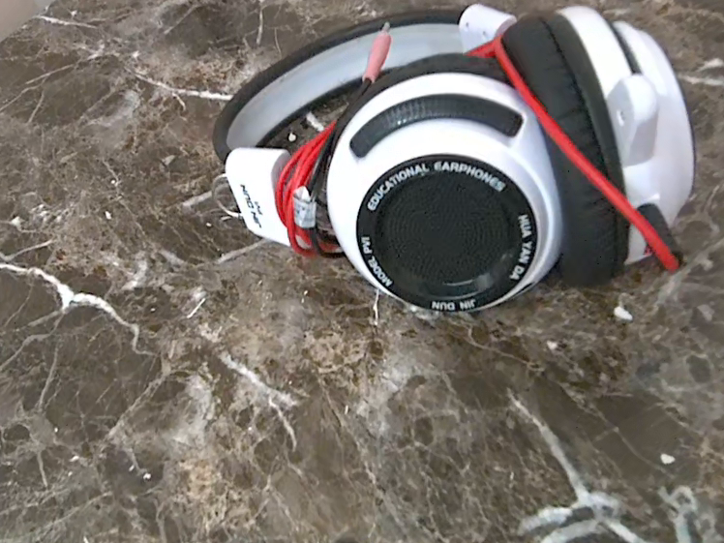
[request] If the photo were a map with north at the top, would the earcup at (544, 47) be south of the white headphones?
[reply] No.
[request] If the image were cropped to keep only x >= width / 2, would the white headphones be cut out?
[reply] No.
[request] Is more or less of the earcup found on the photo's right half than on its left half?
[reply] More.
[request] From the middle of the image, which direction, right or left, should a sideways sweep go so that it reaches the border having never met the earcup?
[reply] Left.
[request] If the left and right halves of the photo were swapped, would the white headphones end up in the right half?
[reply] No.
